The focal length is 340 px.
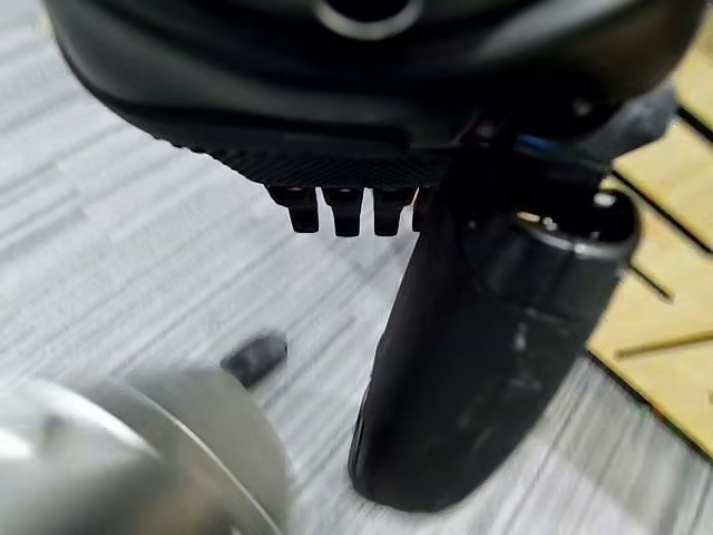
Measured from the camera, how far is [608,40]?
0.040 m

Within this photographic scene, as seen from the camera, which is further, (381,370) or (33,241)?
(33,241)

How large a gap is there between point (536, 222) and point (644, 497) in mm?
908

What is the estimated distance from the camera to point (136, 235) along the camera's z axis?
64.4cm

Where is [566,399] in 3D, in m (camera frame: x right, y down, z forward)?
(0.398, 0.241, 0.697)

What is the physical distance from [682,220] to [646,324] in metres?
0.222

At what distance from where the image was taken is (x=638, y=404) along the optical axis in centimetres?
72.7

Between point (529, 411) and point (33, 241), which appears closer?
point (529, 411)

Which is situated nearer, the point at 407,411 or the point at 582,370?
the point at 407,411

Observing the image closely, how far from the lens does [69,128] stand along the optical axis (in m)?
0.705

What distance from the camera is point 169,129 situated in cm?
5.6

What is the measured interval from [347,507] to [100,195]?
0.735 m

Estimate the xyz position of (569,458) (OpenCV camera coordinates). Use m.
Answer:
(0.382, 0.342, 0.658)

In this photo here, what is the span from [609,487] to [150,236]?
39.67 inches

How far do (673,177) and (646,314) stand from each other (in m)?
0.251

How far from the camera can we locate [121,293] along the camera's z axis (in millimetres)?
599

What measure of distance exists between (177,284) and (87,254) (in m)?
0.170

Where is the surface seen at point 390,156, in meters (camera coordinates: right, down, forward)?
(0.003, -0.023, 0.062)

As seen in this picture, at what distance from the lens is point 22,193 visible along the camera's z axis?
63.5 centimetres

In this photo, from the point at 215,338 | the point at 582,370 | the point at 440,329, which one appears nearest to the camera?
the point at 440,329

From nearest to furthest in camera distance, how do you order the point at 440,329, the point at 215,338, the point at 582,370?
the point at 440,329
the point at 215,338
the point at 582,370

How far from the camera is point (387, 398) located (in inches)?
2.54

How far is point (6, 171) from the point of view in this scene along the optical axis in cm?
64.6
